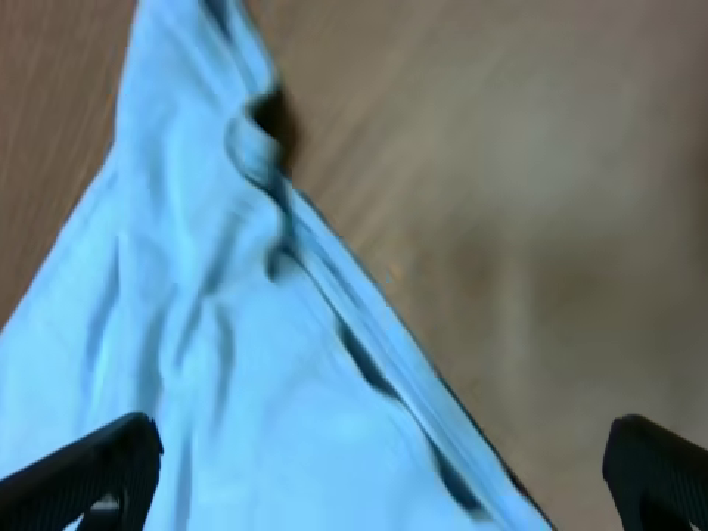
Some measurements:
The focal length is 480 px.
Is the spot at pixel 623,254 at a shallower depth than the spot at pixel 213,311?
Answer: yes
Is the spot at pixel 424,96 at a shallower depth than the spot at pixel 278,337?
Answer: yes
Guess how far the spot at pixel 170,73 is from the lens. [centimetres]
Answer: 21.4 centimeters
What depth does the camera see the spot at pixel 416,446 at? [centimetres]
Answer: 19.1 centimeters
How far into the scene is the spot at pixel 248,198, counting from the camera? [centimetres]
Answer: 20.6 centimeters
